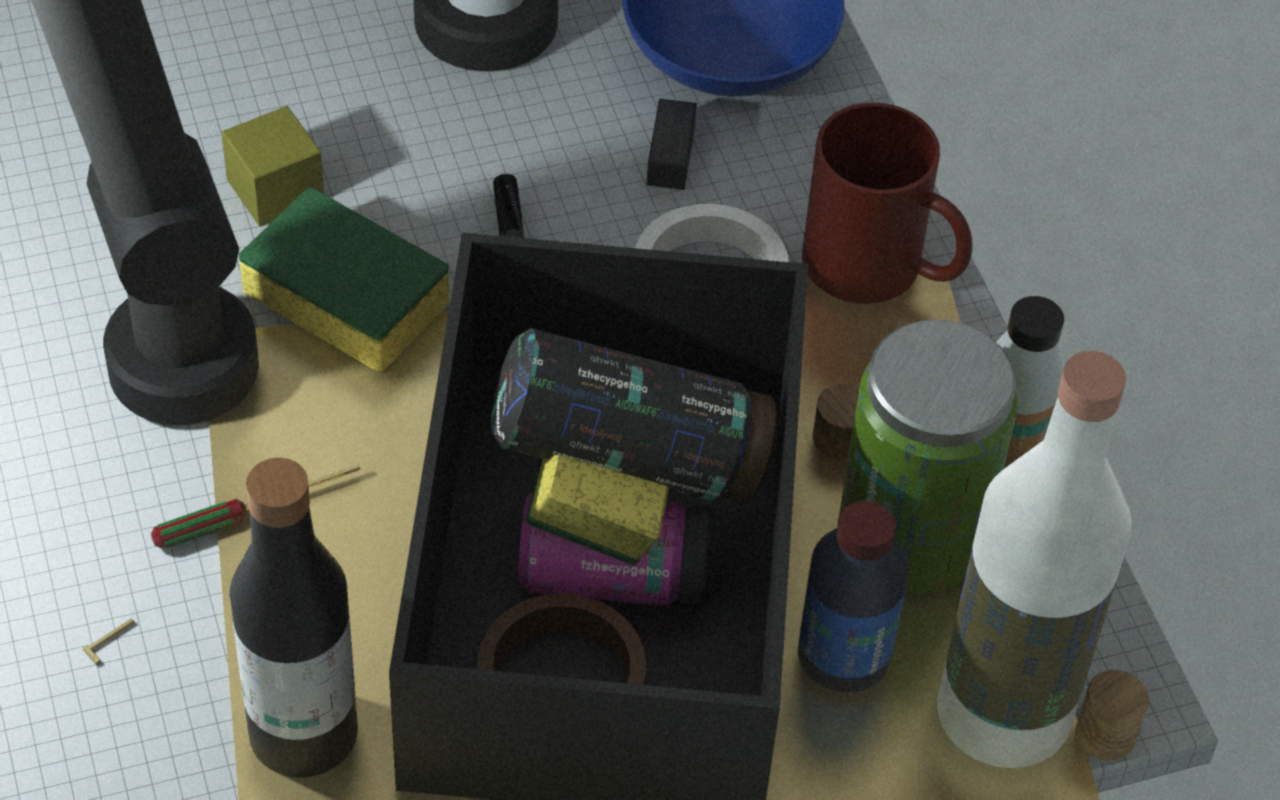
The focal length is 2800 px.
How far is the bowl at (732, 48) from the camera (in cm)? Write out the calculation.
Actual size ≈ 13.0 cm
Edges: (640, 48), (830, 48)
Size in pixels = 830 - 640 = 190 px
Depth = focal length * actual size / size in pixels = 2800 * 13.0 / 190 = 191.6 cm
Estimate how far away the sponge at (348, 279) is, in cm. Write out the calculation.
Actual size ≈ 11.7 cm
Edges: (263, 230), (426, 325)
Size in pixels = sqrt((426 - 263)^2 + (325 - 230)^2) = 189 px
Depth = focal length * actual size / size in pixels = 2800 * 11.7 / 189 = 173.3 cm
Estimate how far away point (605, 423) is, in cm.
152.2
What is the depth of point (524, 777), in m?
1.500
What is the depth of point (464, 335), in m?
1.617
